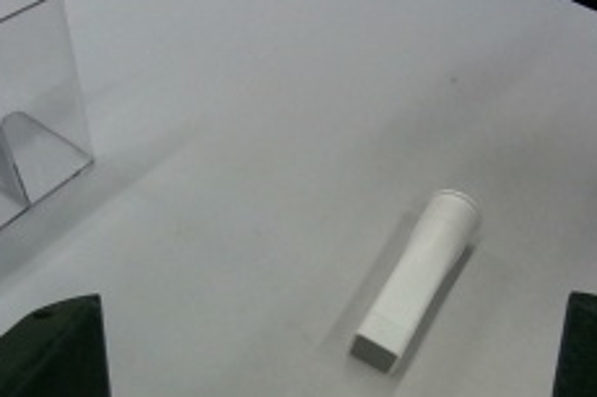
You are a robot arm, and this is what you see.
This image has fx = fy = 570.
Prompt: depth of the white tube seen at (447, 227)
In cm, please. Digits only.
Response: 24.5

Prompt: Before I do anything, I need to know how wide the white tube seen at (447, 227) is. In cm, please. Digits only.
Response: 1.9

